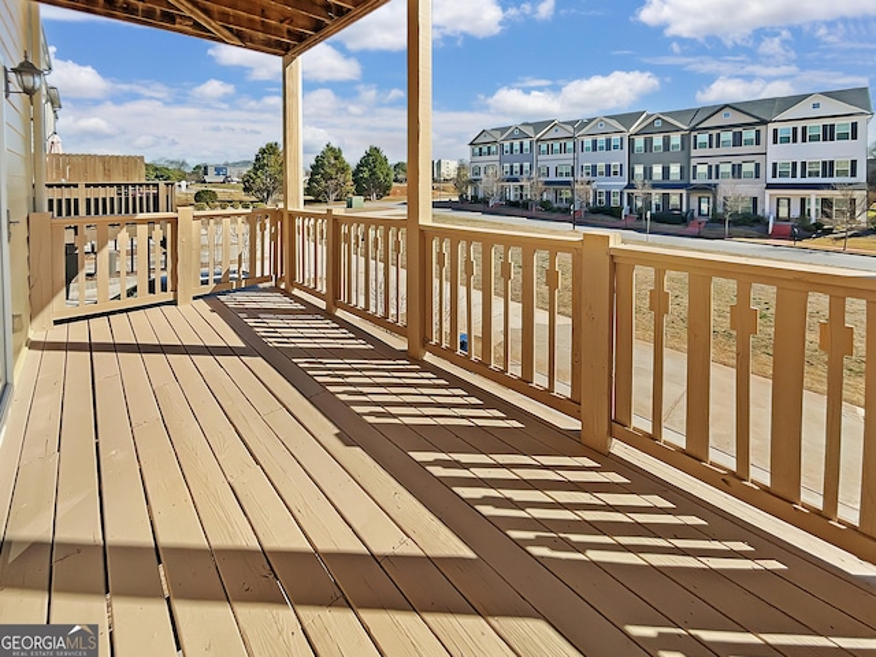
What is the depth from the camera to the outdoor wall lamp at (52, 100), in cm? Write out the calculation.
Opposite edges: (50, 84), (56, 113)
Actual size across the view ≈ 39.4 cm
Size in pixels = √((56 - 50)² + (113 - 84)²) = 30 px
Focal length ≈ 620 px
Depth = focal length · actual size / size in pixels = 620 · 39.4 / 30 = 814.3 cm
